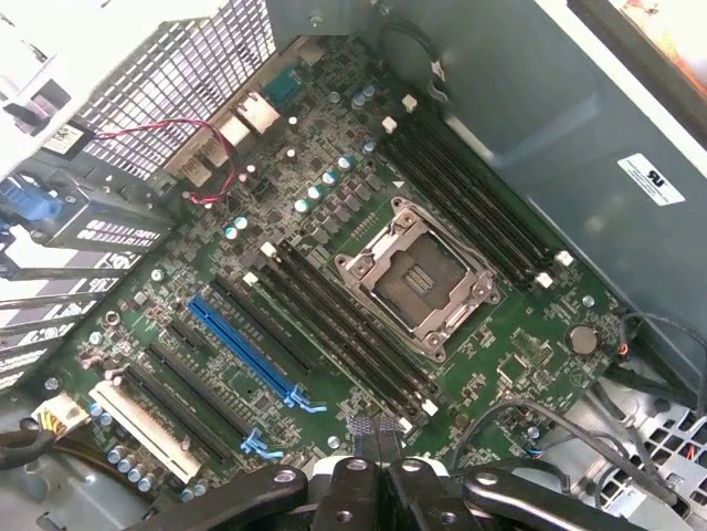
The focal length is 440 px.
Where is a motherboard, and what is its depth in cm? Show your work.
Pixel: (369, 281)
Opposite edges: (158, 494), (491, 171)
Apparent span = √((491 - 158)² + (494 - 171)²) = 464 px
Actual span ≈ 32.0 cm
Distance = focal length × actual span / apparent span = 440 × 32.0 / 464 = 30.3 cm
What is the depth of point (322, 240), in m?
0.29
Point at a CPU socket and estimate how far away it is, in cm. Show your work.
Pixel: (415, 276)
Opposite edges: (375, 236), (464, 319)
Apparent span = √((464 - 375)² + (319 - 236)²) = 122 px
Actual span ≈ 8.4 cm
Distance = focal length × actual span / apparent span = 440 × 8.4 / 122 = 30.3 cm
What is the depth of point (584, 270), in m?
0.31
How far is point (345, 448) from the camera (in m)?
0.30
